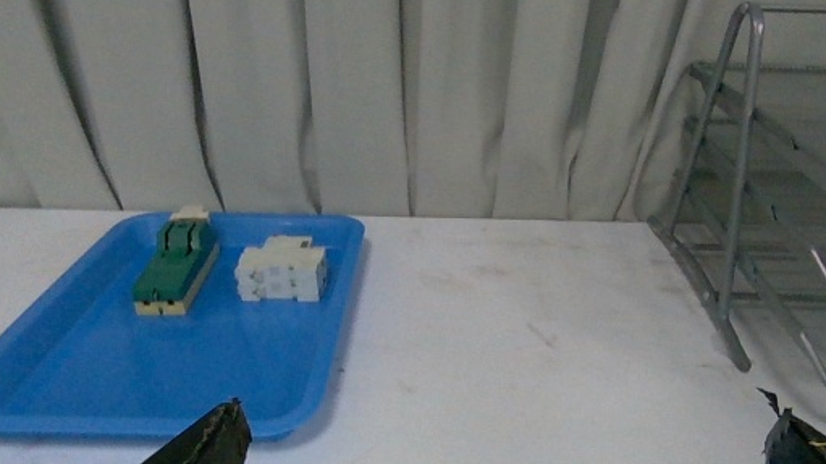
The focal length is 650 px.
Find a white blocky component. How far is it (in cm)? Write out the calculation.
Position in the image: (282, 270)
Edge pixels: (236, 268), (327, 268)
Size in the image = 327 - 236 = 91 px
Actual size ~ 8.1 cm
Distance = focal length * actual size / size in the image = 650 * 8.1 / 91 = 57.9 cm
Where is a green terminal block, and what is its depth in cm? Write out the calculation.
Position in the image: (177, 280)
Edge pixels: (154, 256), (204, 279)
Size in the image = sqrt((204 - 154)**2 + (279 - 256)**2) = 55 px
Actual size ~ 5.3 cm
Distance = focal length * actual size / size in the image = 650 * 5.3 / 55 = 62.6 cm
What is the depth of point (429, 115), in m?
0.67
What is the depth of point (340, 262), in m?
0.65
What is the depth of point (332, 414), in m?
0.47
